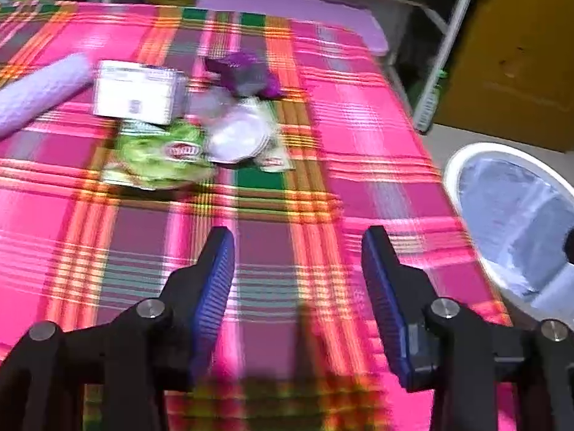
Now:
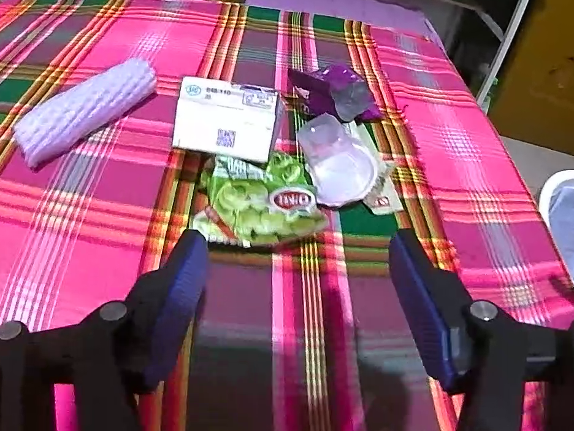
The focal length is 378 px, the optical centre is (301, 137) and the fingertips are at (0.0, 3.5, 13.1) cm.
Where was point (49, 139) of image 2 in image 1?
[5, 118]
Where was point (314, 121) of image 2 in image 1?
[206, 92]
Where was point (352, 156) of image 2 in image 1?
[246, 124]
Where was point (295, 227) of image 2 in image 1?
[183, 173]
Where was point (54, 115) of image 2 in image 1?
[10, 100]
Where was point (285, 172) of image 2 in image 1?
[183, 133]
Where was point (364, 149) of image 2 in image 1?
[257, 118]
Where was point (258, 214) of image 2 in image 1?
[156, 163]
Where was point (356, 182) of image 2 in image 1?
[247, 144]
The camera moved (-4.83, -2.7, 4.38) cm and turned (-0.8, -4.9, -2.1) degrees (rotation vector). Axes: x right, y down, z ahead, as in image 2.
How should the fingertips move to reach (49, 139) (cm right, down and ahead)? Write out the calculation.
Match in image 1: (5, 118)
Lens distortion: too large to triangulate
Depth by eye ≈ 19.3 cm
Right of the camera ≈ -15.4 cm
Down from the camera ≈ 0.1 cm
From the fingertips = (right, down, depth) - fingertips = (-15.4, 0.1, 19.3) - (0.0, 3.5, 13.1) = (-15.4, -3.4, 6.2) cm
If I closed now, would that point be between the fingertips? no
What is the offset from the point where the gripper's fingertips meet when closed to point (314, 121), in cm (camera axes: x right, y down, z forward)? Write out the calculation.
Match in image 1: (206, 92)
Lens distortion: small
Without the rotation = (206, 92) rotated by (0.8, 4.9, 2.1) degrees = (241, 85)
Shift in x = 241 - 314 = -73 px
Pixels from centre = 241 - 301 = -60 px
Depth = (focal length × move right - pixels from centre × move ahead) / shift = (378 × (-4.83) - (-60) × 4.38) / (-73) = (-1825.74 - (-262.8)) / (-73) = -1562.94 / (-73) = 21.4 cm
Right of the camera = (x - centre x) × depth / focal length = (314 - 301) × 21.4 / 378 = 0.7 cm
Down from the camera = (y - centre y) × depth / focal length = (121 - 137) × 21.4 / 378 = -0.9 cm
From the fingertips = (right, down, depth) - fingertips = (0.7, -0.9, 21.4) - (0.0, 3.5, 13.1) = (0.7, -4.4, 8.3) cm
If I closed now, would that point be between the fingertips? no
